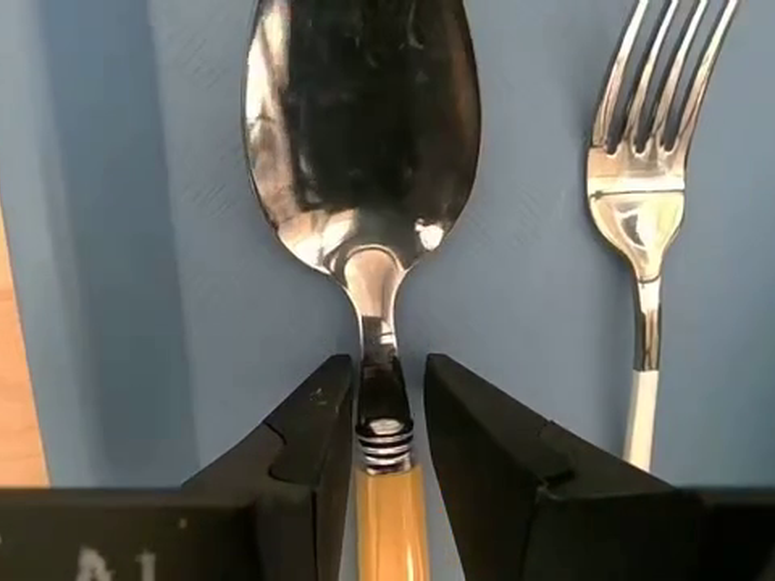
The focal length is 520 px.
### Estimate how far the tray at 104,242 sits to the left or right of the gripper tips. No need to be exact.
6 centimeters to the left, roughly.

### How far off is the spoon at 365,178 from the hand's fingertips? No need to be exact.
About 4 centimeters from the spoon at 365,178.

